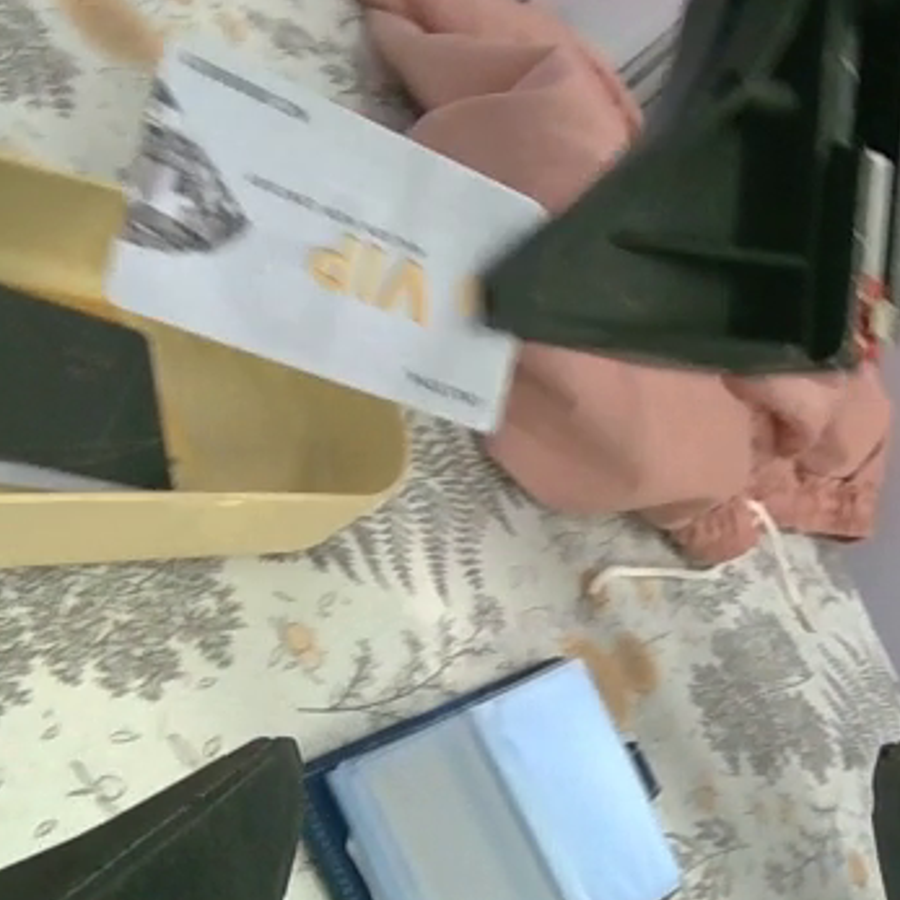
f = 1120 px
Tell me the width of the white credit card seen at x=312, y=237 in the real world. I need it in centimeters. 7.0 centimeters
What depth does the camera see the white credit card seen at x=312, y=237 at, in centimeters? 22.2 centimeters
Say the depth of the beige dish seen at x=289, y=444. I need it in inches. 14.8 inches
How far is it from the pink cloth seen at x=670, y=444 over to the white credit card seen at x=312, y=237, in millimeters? 296 millimeters
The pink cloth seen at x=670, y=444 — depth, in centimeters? 50.4 centimeters
